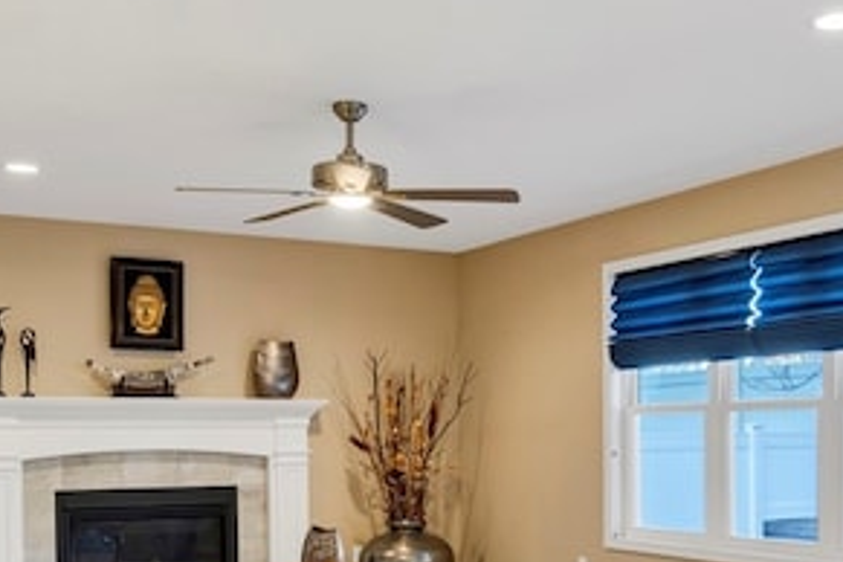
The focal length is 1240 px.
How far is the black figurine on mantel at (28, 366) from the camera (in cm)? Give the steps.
Edges: (27, 327), (29, 396)
Actual size ≈ 39.6 cm
Size in the image = √((29 − 27)² + (396 − 327)²) = 69 px
Distance from the camera = focal length × actual size ÷ size in the image = 1240 × 39.6 ÷ 69 = 711.7 cm
